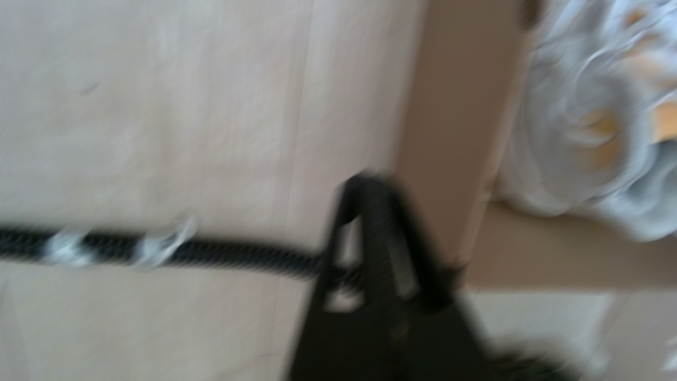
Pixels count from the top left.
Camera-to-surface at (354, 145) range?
Roughly 12.2 in.
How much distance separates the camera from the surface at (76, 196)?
It's roughly 11.1 in from the lens.
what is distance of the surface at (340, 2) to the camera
It's roughly 10.5 in from the lens.
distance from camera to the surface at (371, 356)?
Looks like 2.8 in.
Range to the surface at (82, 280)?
The camera is 12.2 in from the surface at (82, 280).
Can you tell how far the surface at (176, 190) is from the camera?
It's roughly 11.6 in from the lens.
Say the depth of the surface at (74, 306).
It's 12.5 in away.
